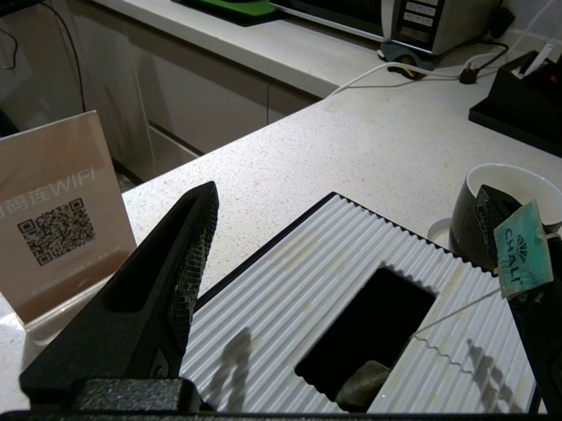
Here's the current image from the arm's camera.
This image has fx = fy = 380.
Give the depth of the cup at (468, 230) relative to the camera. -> It's roughly 0.334 m from the lens.
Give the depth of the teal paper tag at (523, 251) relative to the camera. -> It's roughly 0.094 m from the lens.
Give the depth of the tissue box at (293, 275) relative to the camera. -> It's roughly 0.175 m from the lens.
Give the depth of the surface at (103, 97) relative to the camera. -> It's roughly 1.547 m from the lens.
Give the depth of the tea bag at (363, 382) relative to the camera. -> It's roughly 0.143 m from the lens.
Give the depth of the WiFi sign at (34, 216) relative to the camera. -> It's roughly 0.273 m from the lens.
